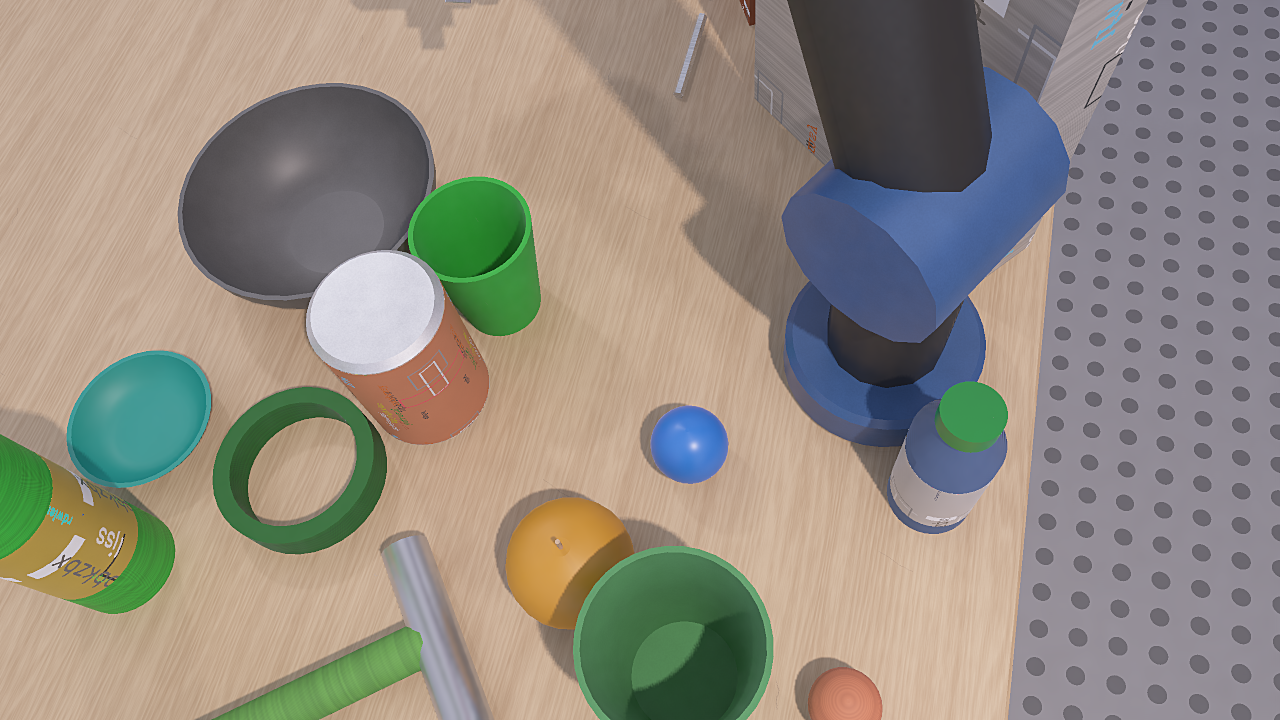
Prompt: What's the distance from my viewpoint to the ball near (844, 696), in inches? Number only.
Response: 18.8

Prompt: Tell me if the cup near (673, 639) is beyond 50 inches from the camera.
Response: no

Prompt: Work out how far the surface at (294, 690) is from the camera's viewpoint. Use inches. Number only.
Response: 20.3

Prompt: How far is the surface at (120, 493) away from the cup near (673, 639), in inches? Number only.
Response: 13.8

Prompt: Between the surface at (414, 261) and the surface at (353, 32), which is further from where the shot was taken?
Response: surface at (353, 32)

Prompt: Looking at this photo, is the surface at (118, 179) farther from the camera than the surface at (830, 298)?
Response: yes

